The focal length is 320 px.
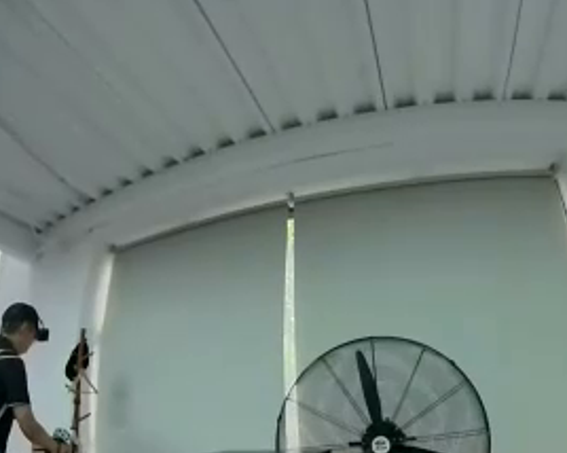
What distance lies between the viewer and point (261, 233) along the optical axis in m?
2.262

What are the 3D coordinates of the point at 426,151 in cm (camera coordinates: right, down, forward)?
(80.3, -48.8, 185.8)

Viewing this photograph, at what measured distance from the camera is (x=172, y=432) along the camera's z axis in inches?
71.72

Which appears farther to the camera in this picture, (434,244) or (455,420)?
(434,244)

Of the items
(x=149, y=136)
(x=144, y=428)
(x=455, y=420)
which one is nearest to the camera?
(x=455, y=420)

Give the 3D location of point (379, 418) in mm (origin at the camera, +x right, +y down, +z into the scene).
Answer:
(297, 632, 907)

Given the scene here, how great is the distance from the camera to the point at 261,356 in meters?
1.806

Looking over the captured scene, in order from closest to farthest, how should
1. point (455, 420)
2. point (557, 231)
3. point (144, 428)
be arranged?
point (455, 420)
point (557, 231)
point (144, 428)

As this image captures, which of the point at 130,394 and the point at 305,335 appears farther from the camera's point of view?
the point at 130,394

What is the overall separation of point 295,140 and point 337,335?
123.5 cm

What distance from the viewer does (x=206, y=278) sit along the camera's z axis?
2.280 m

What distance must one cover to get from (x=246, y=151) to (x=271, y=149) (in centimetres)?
18.9

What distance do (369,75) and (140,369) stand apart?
234.1cm

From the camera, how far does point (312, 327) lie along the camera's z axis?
1.767m

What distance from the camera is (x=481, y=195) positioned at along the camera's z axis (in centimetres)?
175.2

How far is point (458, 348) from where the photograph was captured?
135.5cm

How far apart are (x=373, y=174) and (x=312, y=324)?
1.003 metres

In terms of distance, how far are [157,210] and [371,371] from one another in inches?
82.46

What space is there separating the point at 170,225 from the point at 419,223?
1.838m

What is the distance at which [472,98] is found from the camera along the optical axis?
5.867ft

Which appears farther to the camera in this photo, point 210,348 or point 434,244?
point 210,348

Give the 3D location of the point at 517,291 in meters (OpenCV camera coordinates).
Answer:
(1.205, 0.263, 1.372)

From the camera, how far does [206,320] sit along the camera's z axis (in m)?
2.106
